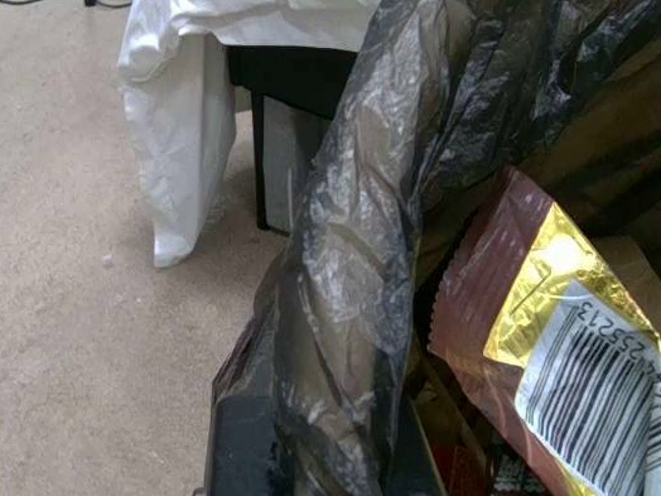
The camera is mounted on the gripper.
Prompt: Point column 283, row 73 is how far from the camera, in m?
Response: 0.821 m

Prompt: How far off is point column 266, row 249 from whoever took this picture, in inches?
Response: 38.0 in

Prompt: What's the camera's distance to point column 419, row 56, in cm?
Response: 14.2 cm

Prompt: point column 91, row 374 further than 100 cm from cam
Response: no

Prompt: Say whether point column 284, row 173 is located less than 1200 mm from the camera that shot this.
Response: yes

